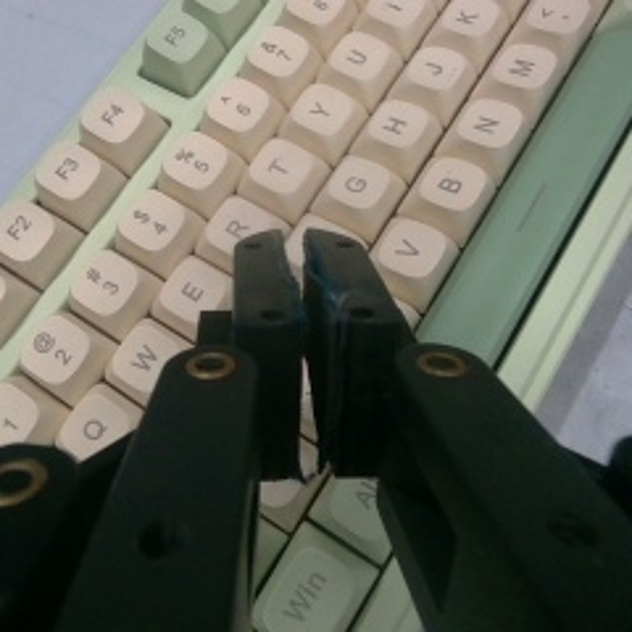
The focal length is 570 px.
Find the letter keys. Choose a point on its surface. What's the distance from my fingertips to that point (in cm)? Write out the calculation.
Where the fingertips would meet: pixel (289, 292), depth ~ 10.8 cm
Letter keys: pixel (325, 119), depth ~ 14.3 cm
Ahead = object depth - fingertip depth = 14.3 - 10.8 = 3.5 cm
Right of the fingertips ~ 1.1 cm
Down from the fingertips ~ -4.5 cm
Distance = sqrt(ahead**2 + right**2 + down**2) = sqrt(3.5**2 + 1.1**2 + (-4.5)**2) = 5.8 cm
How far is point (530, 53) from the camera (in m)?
0.14
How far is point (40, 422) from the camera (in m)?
0.13
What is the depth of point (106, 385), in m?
0.13
